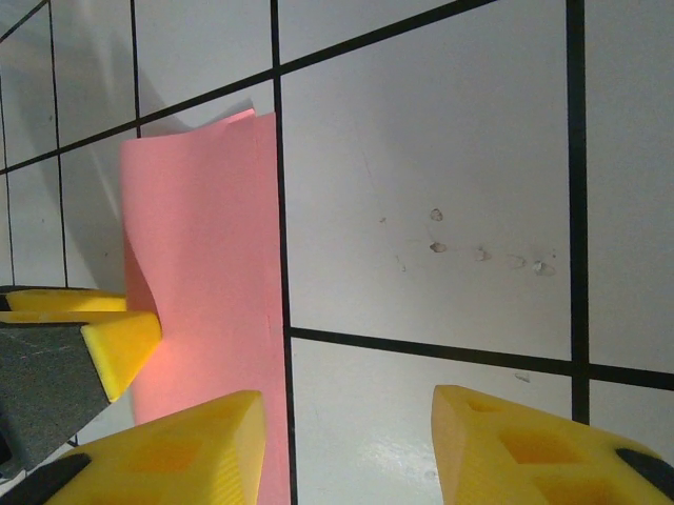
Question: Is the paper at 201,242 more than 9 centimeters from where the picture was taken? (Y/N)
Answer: Y

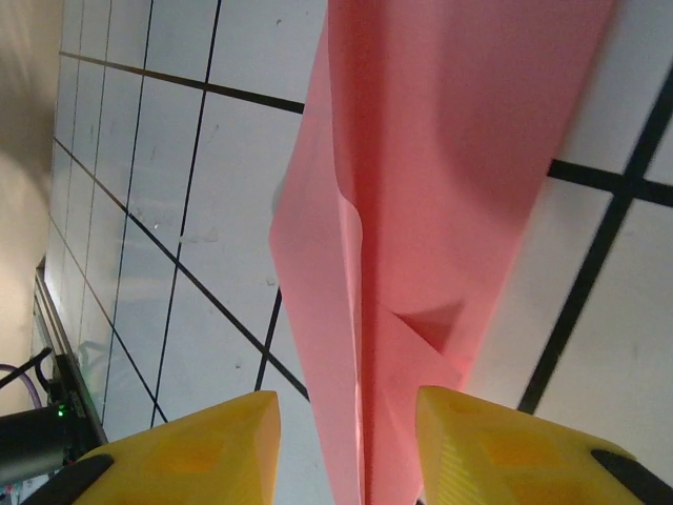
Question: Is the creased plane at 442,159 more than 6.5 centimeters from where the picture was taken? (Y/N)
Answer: Y

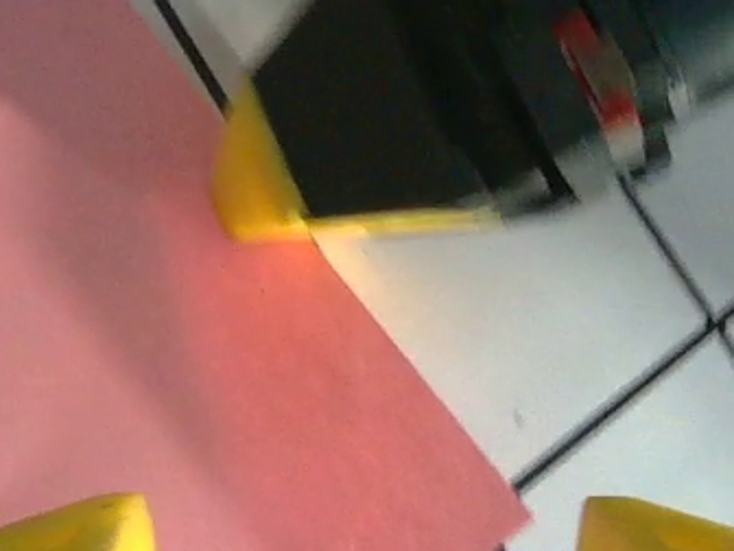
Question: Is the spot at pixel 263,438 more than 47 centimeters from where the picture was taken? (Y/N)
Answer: N

